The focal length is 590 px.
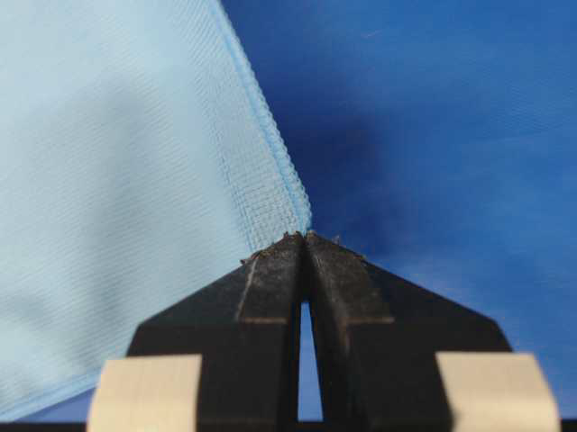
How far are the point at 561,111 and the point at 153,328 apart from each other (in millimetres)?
192

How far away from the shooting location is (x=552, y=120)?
22.0cm

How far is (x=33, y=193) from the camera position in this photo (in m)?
0.204

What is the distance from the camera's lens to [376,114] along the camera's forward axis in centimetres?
21.8

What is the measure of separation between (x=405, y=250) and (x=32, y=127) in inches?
5.51

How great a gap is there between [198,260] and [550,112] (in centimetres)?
14.1

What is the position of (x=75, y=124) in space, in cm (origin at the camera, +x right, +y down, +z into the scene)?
(-7.3, -3.5, 20.5)

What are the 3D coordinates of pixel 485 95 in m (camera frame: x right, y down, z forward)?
(0.075, -0.048, 0.220)

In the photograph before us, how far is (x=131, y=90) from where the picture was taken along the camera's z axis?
200 mm

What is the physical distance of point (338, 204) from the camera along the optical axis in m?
0.213

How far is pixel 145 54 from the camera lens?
19.8 centimetres

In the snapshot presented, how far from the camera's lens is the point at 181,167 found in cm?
19.6

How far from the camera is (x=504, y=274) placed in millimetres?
213

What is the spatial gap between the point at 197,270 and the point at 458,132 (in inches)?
4.26

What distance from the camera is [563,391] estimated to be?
0.683ft

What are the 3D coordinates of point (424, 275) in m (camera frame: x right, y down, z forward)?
(0.050, 0.019, 0.212)

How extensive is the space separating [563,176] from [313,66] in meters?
0.102

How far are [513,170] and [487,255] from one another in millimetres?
33
